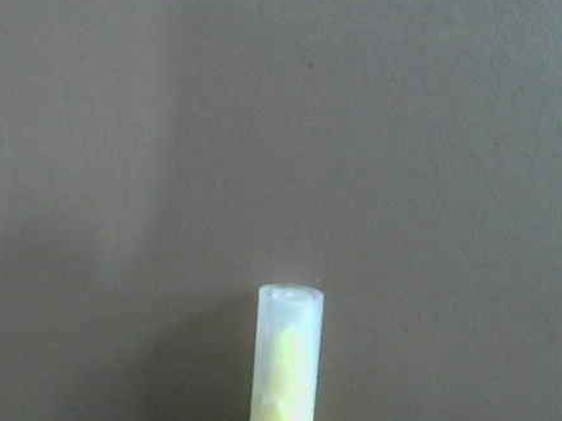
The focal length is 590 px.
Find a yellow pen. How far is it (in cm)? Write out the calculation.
Location: (289, 309)
Edges: (253, 384), (314, 388)
Apparent size = √((314 - 253)² + (388 - 384)²) = 61 px
Real size ≈ 1.5 cm
Distance from the camera = focal length · real size / apparent size = 590 · 1.5 / 61 = 14.5 cm
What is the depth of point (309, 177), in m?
0.149
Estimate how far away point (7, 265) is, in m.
0.151
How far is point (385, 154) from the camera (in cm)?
14.9
